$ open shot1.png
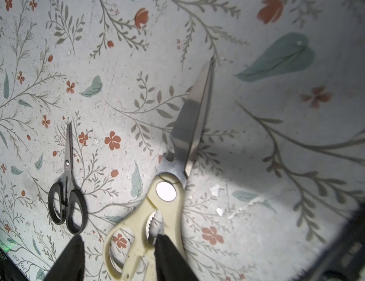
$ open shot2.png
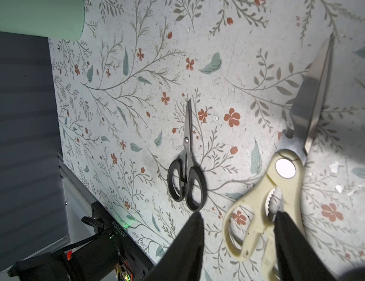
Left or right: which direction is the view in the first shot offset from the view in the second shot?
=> right
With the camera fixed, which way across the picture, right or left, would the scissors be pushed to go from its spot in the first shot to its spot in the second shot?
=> right
